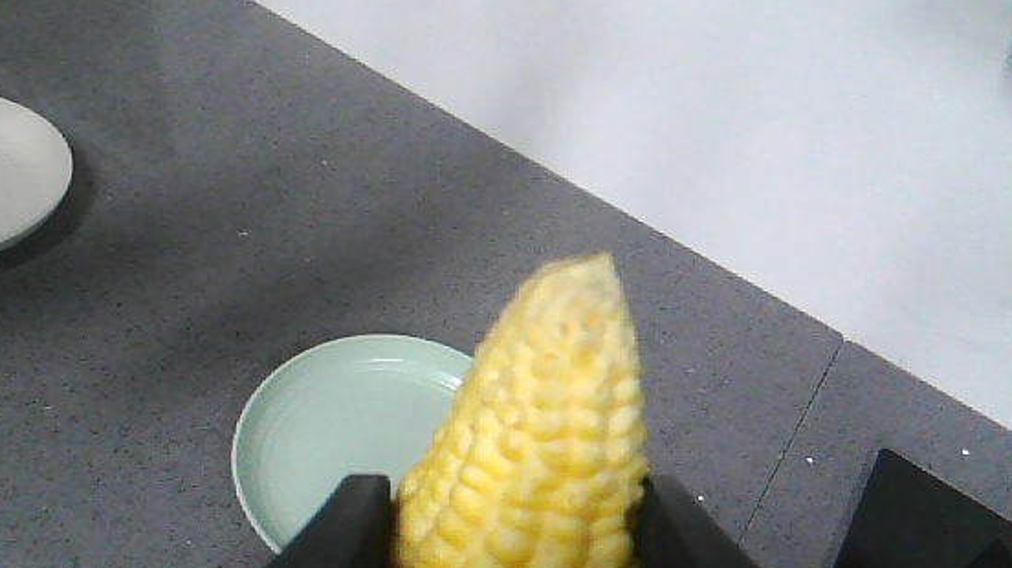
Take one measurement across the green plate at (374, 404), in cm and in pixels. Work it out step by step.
Real size ≈ 17.9 cm
Edges: (234, 481), (464, 356)
Size in pixels = √((464 - 234)² + (481 - 356)²) = 262 px
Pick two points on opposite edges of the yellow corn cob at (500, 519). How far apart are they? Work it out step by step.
Real size ≈ 2.9 cm
Edges: (400, 516), (631, 524)
Size in pixels = √((631 - 400)² + (524 - 516)²) = 231 px
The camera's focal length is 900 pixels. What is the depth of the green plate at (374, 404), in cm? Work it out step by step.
Distance = focal length · real size / size in pixels = 900 · 17.9 / 262 = 61.5 cm
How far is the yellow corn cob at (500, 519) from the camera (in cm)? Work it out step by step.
Distance = focal length · real size / size in pixels = 900 · 2.9 / 231 = 11.3 cm
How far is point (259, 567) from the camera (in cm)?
52.6
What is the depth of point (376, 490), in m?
0.109
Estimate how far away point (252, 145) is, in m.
0.790
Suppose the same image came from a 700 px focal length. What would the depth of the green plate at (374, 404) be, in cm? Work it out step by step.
Distance = focal length · real size / size in pixels = 700 · 17.9 / 262 = 47.8 cm
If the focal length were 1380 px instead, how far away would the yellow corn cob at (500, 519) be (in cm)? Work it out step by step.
Distance = focal length · real size / size in pixels = 1380 · 2.9 / 231 = 17.3 cm
